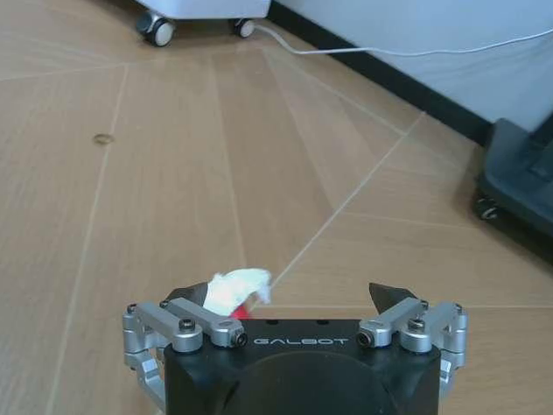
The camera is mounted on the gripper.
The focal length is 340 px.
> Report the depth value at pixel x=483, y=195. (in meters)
Somewhere near 0.587 m.
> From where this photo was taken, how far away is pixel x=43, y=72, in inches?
Pixel x=43, y=72 sits about 17.4 in away.
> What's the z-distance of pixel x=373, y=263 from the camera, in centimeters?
It's 40.7 cm away.
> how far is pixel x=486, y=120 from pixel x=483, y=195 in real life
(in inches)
~14.9 in
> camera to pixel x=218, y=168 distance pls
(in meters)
Roughly 0.431 m from the viewpoint.
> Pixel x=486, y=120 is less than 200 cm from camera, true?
Yes
